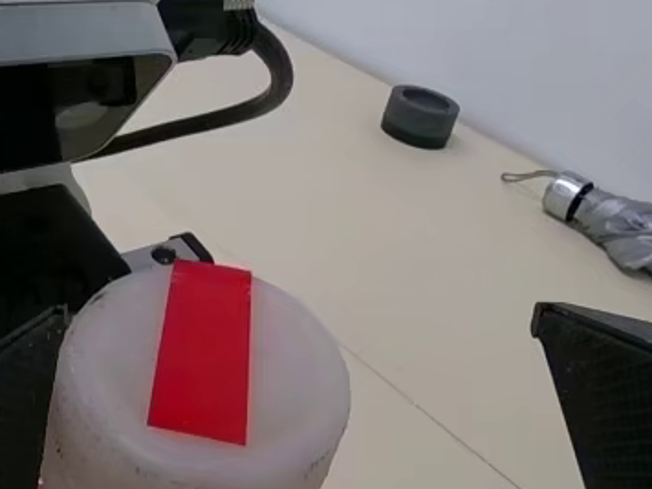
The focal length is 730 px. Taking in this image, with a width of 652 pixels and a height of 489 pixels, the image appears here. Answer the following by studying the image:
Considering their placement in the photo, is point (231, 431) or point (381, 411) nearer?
point (231, 431)

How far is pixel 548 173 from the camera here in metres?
0.639

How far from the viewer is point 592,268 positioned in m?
0.568

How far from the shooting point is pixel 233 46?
0.523ft

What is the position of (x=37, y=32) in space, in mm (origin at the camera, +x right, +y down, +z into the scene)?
(-40, -30, 98)

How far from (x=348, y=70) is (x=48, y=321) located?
2.486 ft

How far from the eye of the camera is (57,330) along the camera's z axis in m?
0.098

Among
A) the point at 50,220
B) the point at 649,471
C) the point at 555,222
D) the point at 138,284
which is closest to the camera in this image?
the point at 649,471

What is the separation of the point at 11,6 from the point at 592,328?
8.8cm

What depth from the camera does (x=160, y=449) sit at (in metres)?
0.086

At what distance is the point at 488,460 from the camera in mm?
352

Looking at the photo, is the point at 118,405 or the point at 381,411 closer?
the point at 118,405

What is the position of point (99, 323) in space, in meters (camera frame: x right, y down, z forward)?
(-0.032, 0.011, 0.099)

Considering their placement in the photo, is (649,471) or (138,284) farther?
(138,284)

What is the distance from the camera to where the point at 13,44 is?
3.74 inches

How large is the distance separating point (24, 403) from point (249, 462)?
0.092 feet

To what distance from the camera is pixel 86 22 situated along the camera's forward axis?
104 millimetres

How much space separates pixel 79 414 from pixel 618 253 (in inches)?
21.62

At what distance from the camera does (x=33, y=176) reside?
155mm

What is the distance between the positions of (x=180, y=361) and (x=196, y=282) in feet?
0.052

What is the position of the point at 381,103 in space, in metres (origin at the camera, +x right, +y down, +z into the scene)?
(0.055, -0.144, 0.758)

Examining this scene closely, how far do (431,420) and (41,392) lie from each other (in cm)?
29.6

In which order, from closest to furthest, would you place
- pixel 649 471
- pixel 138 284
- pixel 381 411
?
1. pixel 649 471
2. pixel 138 284
3. pixel 381 411
